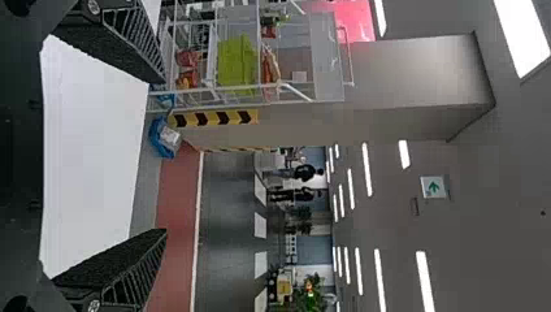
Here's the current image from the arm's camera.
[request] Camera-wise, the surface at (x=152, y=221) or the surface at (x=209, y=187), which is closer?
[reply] The surface at (x=152, y=221)
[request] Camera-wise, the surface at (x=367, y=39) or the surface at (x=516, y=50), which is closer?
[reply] The surface at (x=516, y=50)
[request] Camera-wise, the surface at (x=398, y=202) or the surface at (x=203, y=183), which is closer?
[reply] The surface at (x=203, y=183)
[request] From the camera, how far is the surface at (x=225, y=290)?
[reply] Approximately 4.10 metres
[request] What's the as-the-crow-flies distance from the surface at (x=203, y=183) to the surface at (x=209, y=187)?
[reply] Approximately 0.25 metres
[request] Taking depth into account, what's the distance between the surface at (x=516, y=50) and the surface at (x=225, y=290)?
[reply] Approximately 4.25 metres
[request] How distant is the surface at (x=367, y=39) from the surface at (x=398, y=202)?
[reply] Approximately 3.00 metres
